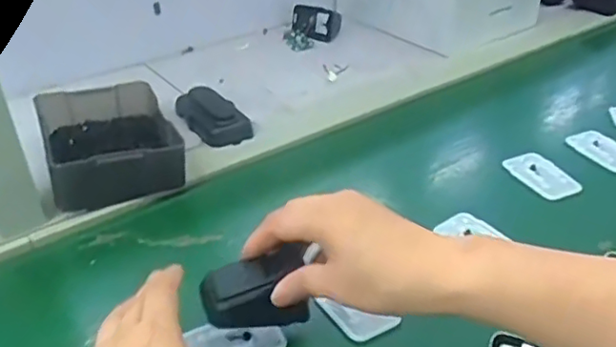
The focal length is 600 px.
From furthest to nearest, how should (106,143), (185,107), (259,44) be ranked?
1. (259,44)
2. (185,107)
3. (106,143)

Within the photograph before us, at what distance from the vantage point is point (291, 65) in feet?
2.53

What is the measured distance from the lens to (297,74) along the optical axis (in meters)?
0.74

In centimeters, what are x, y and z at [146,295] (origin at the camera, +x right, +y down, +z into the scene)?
(-8.9, 6.7, 33.4)

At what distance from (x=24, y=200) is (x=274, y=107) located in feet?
0.94

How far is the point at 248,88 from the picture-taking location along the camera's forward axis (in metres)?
0.72

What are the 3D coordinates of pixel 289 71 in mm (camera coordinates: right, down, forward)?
(-23, -126, 751)

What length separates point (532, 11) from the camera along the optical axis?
0.83 m

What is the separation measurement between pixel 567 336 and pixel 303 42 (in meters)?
0.63

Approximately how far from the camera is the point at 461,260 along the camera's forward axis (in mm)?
295

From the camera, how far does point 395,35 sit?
2.782 ft

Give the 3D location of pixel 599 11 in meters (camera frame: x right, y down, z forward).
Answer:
(0.441, -0.244, 0.914)

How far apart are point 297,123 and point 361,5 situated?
30.5cm

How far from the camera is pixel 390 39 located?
84.2 cm

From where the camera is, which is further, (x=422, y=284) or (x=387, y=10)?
(x=387, y=10)

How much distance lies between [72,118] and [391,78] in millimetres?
374

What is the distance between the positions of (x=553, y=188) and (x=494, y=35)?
332 mm

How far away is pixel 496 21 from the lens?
0.81 m

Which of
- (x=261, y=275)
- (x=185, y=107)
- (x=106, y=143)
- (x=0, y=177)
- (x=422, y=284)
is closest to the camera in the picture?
(x=422, y=284)

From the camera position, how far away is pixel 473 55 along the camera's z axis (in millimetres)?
810

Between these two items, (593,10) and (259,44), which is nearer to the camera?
(259,44)

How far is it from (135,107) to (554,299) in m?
0.49

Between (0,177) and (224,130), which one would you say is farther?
(224,130)
